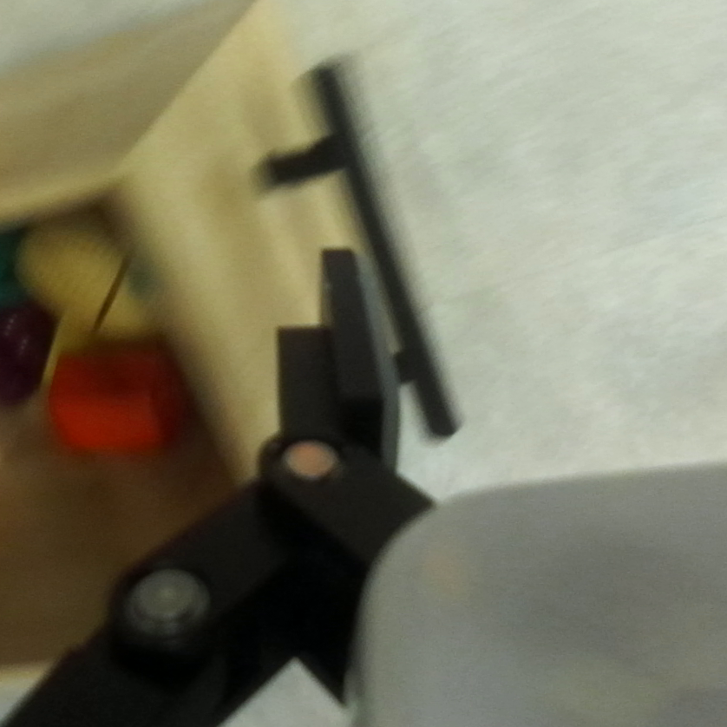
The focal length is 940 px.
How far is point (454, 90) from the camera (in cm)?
32.9
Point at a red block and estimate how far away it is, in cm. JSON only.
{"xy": [119, 388], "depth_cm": 35.4}
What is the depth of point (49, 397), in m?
0.364
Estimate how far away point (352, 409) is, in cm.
11.1
